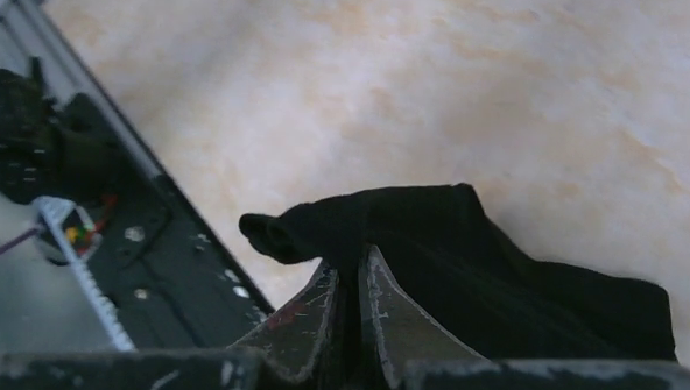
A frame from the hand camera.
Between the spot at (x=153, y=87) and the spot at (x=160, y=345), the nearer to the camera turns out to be the spot at (x=160, y=345).
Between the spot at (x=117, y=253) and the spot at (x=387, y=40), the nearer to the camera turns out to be the spot at (x=387, y=40).
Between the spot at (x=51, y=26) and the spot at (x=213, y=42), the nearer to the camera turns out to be the spot at (x=213, y=42).
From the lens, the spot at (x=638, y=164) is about 0.304 m away.
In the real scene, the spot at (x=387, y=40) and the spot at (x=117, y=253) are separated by 0.307 m, point to point.
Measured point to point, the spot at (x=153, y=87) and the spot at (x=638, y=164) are 0.428 m apart.
